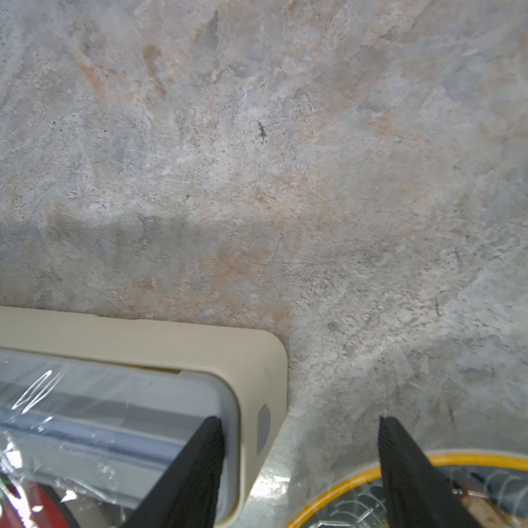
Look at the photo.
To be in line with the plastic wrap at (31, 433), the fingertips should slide 4.2 inches left.
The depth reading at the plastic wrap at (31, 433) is 4.5 inches.
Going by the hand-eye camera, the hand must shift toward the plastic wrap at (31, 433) down.
